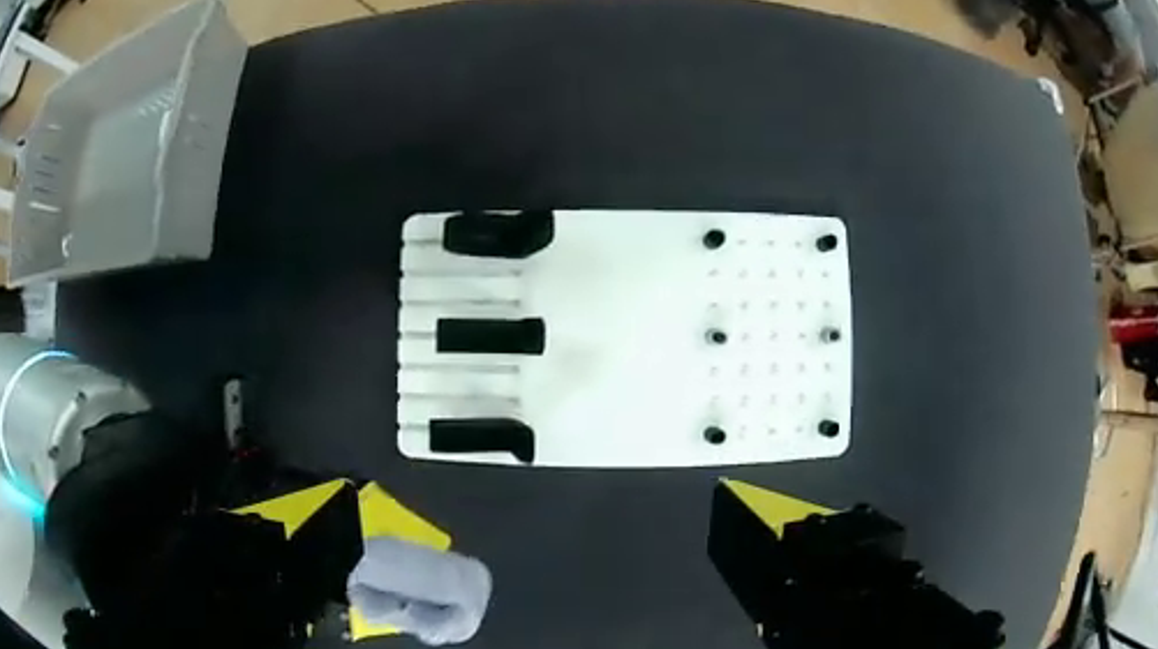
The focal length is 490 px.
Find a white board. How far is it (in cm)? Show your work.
Location: (629, 389)
Edges: (625, 211), (625, 467)
Span in pixels = 467 − 211 = 256 px
True span ≈ 15.8 cm
Distance = focal length × true span ÷ span in pixels = 490 × 15.8 ÷ 256 = 30.2 cm
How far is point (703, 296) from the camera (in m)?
0.290
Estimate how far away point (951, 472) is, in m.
0.267
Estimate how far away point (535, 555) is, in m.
0.295
